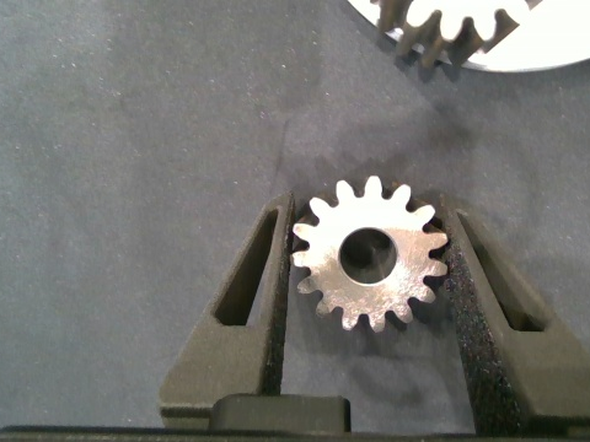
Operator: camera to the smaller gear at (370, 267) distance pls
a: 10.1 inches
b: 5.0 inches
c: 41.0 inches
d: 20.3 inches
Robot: b
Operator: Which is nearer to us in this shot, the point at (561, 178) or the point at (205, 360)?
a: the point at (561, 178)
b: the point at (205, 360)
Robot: b
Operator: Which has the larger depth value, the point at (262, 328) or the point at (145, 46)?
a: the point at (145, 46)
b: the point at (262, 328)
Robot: a
